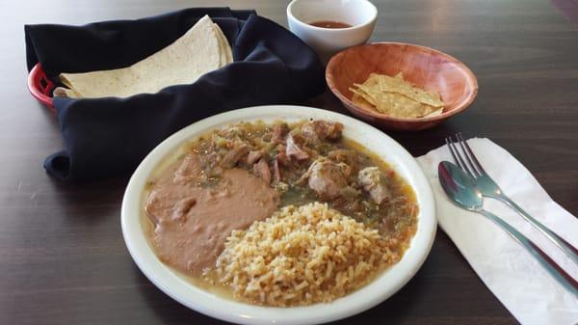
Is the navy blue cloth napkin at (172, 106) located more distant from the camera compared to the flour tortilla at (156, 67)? no
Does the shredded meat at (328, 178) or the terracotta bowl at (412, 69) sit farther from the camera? terracotta bowl
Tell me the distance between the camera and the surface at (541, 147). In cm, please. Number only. 60.4
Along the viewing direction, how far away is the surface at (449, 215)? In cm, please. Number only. 52.9
